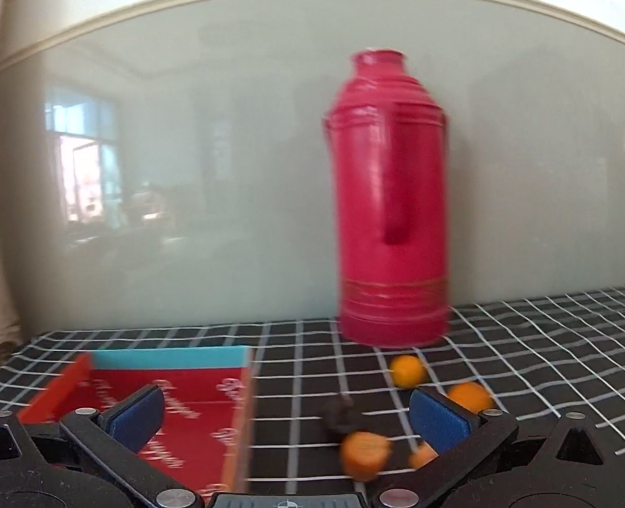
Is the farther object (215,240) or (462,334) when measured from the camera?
(215,240)

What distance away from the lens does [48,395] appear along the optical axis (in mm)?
233

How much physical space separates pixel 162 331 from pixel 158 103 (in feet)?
1.154

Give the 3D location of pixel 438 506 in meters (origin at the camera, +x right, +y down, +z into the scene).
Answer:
(0.025, 0.046, 0.057)

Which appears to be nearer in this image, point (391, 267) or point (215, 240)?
point (391, 267)

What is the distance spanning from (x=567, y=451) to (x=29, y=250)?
742mm

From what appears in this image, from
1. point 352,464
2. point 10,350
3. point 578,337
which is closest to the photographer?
point 352,464

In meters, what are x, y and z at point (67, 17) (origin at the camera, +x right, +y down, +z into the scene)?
(-0.430, -0.454, 0.489)

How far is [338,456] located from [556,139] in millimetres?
612

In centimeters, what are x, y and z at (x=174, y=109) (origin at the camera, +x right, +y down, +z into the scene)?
(-20.5, -22.7, 52.7)

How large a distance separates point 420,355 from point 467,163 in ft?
1.036

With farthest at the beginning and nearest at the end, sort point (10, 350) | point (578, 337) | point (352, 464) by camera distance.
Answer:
point (10, 350) > point (578, 337) > point (352, 464)

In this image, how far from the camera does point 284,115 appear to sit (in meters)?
0.534

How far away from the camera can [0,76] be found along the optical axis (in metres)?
0.492

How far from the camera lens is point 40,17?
483 mm

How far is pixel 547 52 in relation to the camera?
519mm

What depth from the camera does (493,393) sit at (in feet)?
1.018

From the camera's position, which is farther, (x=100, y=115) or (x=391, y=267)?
(x=100, y=115)

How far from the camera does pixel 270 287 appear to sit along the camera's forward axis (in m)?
0.565

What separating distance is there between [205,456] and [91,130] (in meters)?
0.533

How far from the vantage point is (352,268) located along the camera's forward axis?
44.9 cm

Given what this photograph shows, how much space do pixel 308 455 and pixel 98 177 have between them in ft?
1.713

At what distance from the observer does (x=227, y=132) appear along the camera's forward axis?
53.4 cm
